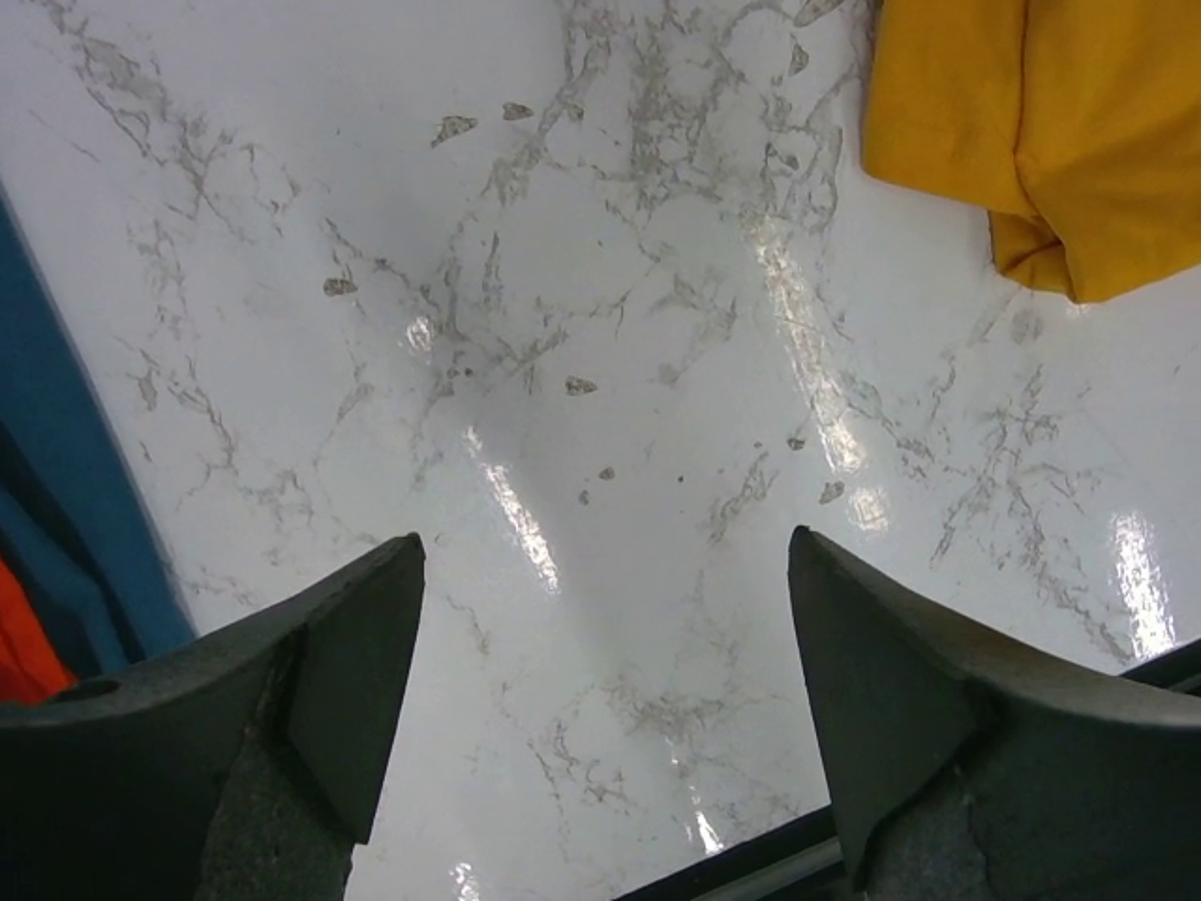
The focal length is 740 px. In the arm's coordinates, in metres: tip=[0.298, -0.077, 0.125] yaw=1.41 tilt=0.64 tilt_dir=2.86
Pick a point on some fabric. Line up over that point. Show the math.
Fabric: at (34, 674)
Going straight down, the gripper lands at: (578, 426)
Offset right in the image ≈ -0.176 m
Offset up in the image ≈ -0.068 m
Image right, in the arm's axes = (cos(yaw), sin(yaw)) = (cos(1.41), sin(1.41)) = (0.160, 0.987)
Image up, in the arm's axes = (-sin(yaw), cos(yaw)) = (-0.987, 0.160)
Move = offset right × image right + offset up × image up = -0.176 × (0.160, 0.987) + (-0.068) × (-0.987, 0.160) = (0.039, -0.185) m
Goal = tip + move = (0.298, -0.077) + (0.039, -0.185) = (0.337, -0.262) m
Length of the move = √(0.039² + (-0.185)²) = 0.189 m
Lined up to begin with (within 0.02 m)? 0.189 ≥ 0.02, so no
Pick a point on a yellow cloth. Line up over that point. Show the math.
Yellow cloth: at (1048, 113)
Going straight down, the gripper lands at: (578, 426)
Offset right in the image ≈ 0.143 m
Offset up in the image ≈ 0.099 m
Image right, in the arm's axes = (cos(yaw), sin(yaw)) = (cos(1.41), sin(1.41)) = (0.160, 0.987)
Image up, in the arm's axes = (-sin(yaw), cos(yaw)) = (-0.987, 0.160)
Move = offset right × image right + offset up × image up = 0.143 × (0.160, 0.987) + 0.099 × (-0.987, 0.160) = (-0.075, 0.157) m
Goal = tip + move = (0.298, -0.077) + (-0.075, 0.157) = (0.223, 0.080) m
Length of the move = √((-0.075)² + 0.157²) = 0.174 m
Lined up to begin with (within 0.02 m)? 0.174 ≥ 0.02, so no
